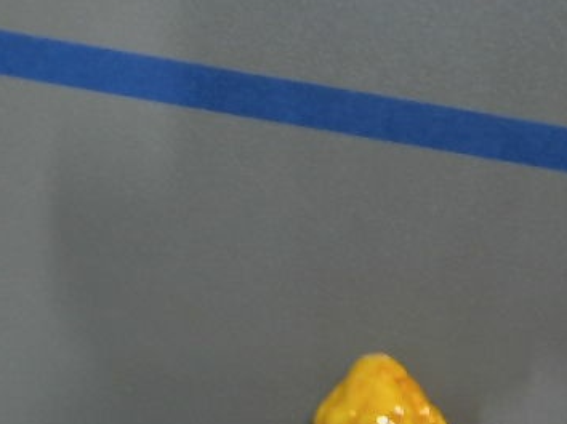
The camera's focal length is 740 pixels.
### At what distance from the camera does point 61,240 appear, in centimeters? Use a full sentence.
The depth of point 61,240 is 17.7 cm.

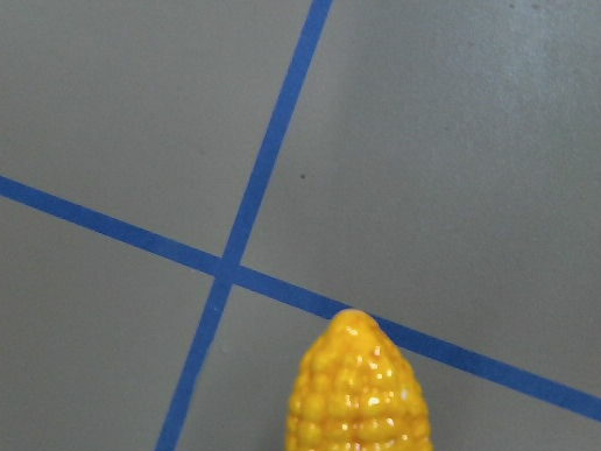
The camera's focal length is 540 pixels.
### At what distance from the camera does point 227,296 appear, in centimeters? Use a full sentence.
The depth of point 227,296 is 27.3 cm.

